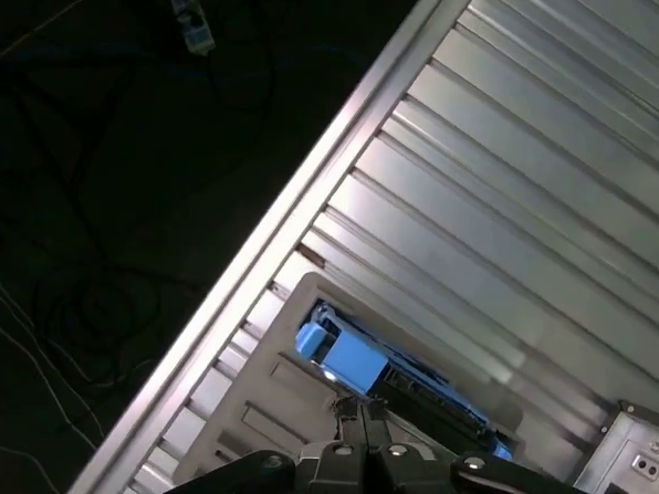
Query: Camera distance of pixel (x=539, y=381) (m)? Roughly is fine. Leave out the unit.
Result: 0.37
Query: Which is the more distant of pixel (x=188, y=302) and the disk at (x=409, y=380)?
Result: pixel (x=188, y=302)
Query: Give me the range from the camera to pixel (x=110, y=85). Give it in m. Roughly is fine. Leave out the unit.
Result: 1.19
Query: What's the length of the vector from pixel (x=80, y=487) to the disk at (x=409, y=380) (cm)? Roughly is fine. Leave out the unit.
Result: 31
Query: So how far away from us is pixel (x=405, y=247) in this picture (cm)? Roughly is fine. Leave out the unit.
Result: 37
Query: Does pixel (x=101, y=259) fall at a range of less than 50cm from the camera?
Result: no
